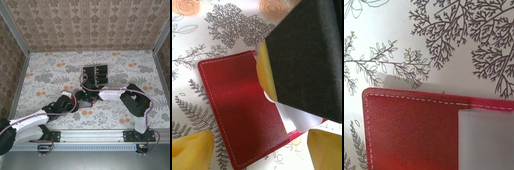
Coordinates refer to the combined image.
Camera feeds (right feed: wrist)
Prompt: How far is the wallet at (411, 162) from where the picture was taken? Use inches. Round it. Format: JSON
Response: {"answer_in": 5}

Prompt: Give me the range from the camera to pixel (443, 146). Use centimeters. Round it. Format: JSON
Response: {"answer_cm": 11}

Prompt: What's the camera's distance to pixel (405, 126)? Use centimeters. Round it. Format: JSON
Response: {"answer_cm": 12}

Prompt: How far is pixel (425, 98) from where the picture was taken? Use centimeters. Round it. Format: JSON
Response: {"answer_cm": 12}

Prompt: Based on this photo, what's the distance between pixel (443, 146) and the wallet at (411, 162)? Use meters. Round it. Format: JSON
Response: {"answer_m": 0.02}

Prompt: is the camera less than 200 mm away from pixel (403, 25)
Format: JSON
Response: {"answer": true}

